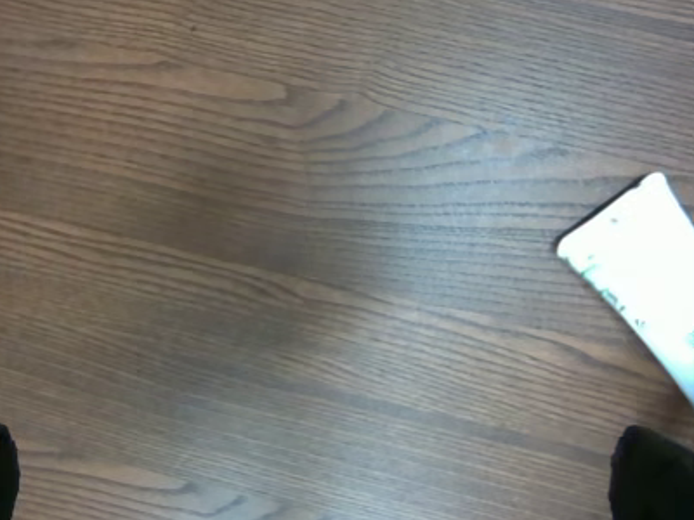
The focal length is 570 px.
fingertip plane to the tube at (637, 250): 26 centimetres
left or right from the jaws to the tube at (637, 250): right
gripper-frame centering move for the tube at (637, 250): right: 22 centimetres and down: 8 centimetres
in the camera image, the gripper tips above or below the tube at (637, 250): below
